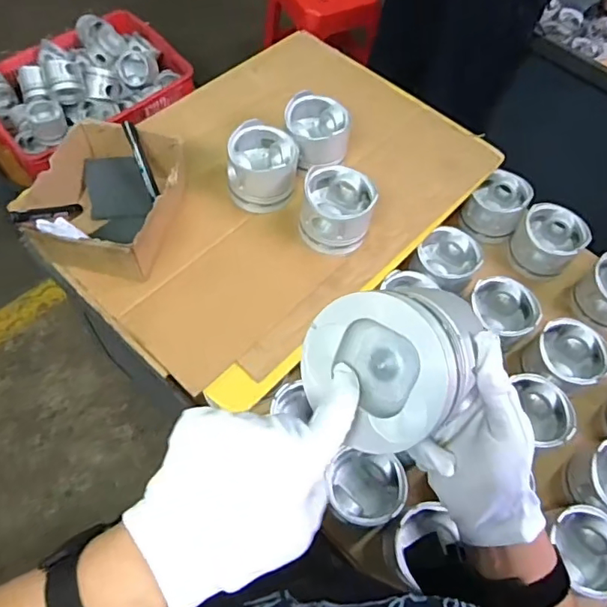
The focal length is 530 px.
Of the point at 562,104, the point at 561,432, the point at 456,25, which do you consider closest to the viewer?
the point at 561,432

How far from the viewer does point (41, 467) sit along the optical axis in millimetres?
1426

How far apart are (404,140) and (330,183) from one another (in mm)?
217

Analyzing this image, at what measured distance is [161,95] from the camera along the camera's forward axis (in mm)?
1636

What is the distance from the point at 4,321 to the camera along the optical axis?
157.3cm

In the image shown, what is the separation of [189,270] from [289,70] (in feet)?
1.41

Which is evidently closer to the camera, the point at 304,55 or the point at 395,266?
the point at 395,266

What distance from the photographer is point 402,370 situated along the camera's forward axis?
339mm

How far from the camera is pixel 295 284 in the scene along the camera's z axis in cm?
75.6

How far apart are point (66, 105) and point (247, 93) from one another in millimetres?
876

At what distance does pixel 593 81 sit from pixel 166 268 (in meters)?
1.12

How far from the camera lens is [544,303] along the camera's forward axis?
91.3 cm

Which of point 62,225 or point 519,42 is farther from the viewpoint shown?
point 519,42

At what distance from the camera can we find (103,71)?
5.134ft

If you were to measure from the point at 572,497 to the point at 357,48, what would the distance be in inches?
54.87

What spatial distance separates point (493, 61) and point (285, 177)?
0.65 m

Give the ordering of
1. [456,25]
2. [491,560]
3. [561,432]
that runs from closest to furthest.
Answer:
[491,560] < [561,432] < [456,25]

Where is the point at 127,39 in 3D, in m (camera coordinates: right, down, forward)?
(-0.565, -0.847, 1.689)

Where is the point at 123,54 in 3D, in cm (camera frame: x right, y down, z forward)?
(-55.6, -76.9, 162.5)

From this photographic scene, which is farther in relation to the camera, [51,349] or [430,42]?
[51,349]

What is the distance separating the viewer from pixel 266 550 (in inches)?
11.58

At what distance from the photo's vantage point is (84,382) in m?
1.49

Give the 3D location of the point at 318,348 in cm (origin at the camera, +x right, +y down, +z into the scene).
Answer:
(1.0, 3.0, 35.5)
